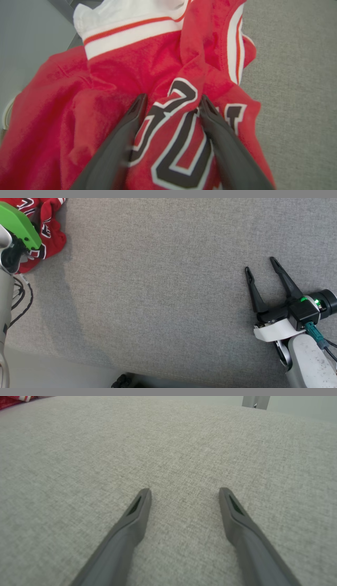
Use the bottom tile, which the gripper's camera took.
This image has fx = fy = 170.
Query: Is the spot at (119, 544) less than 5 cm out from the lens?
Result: no
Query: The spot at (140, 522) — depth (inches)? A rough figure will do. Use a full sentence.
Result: From where the picture was taken, the spot at (140, 522) is about 3 in away.
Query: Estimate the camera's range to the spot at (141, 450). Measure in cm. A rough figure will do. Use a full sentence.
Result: Looking through the camera, the spot at (141, 450) is about 14 cm away.
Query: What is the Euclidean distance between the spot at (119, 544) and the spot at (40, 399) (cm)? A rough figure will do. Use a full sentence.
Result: The direct distance between the spot at (119, 544) and the spot at (40, 399) works out to 39 cm.
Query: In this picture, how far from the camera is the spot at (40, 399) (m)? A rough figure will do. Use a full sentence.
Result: In camera coordinates, the spot at (40, 399) has a depth of 0.32 m.
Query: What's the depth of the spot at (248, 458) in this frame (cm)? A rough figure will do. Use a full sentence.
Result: The distance from the camera to the spot at (248, 458) is 13 cm.
